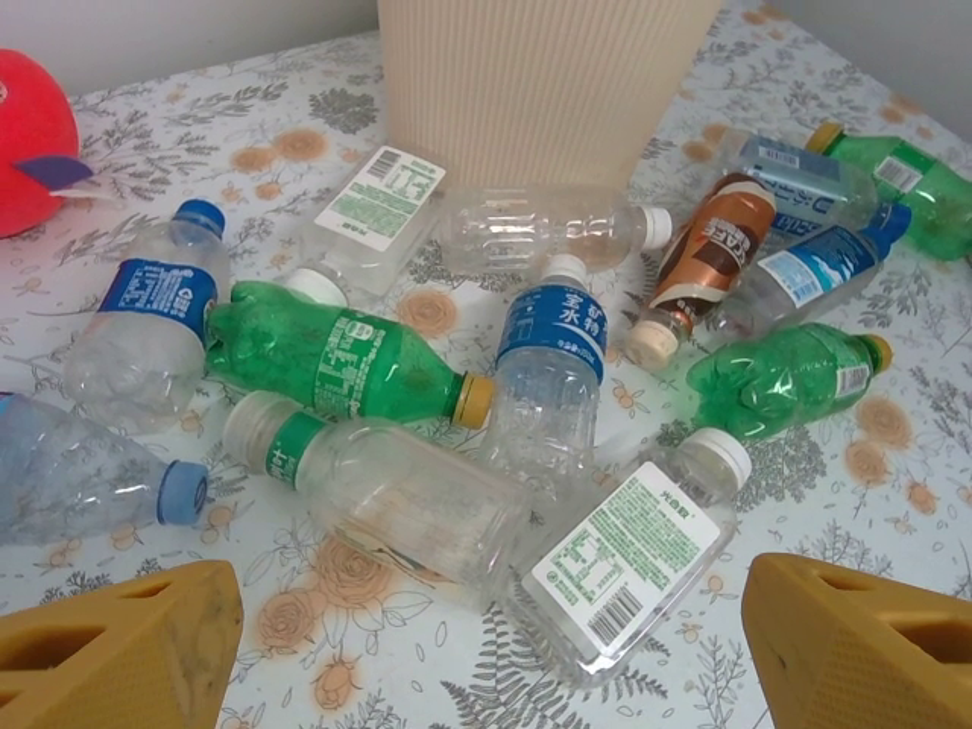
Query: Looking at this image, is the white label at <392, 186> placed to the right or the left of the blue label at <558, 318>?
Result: left
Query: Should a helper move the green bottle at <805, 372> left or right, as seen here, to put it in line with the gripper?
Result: left
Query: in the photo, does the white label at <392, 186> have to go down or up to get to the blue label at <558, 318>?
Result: down
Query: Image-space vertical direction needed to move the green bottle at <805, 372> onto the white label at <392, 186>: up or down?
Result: up
